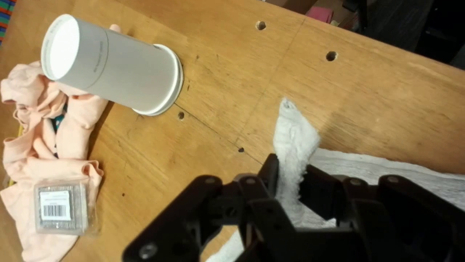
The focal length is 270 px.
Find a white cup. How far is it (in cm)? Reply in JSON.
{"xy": [126, 70], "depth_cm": 27.6}
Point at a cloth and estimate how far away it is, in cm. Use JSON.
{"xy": [331, 162], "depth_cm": 22.6}
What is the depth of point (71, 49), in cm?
23.8
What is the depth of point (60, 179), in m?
0.402
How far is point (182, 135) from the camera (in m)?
0.320
